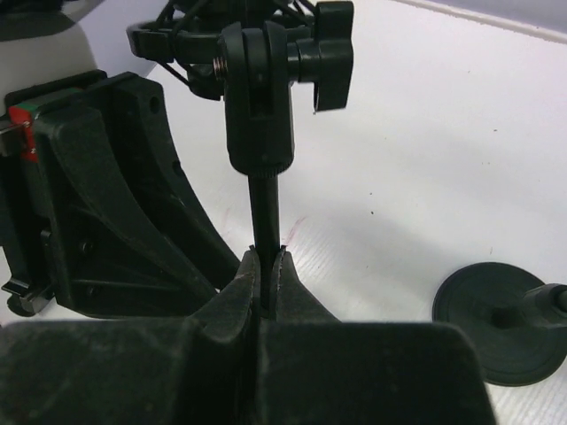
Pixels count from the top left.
Query: Depth to the spot at pixel [211, 350], please. Give it in cm.
Result: 4
Query: How far off is the spot at pixel [260, 219] from whoever took this picture (cm)?
Result: 12
Query: how far the spot at pixel [249, 267] from the spot at pixel [211, 350]
Give it in cm.
Result: 8
Query: What's the distance to the spot at pixel [262, 273] from the camera position (cm)?
Result: 12
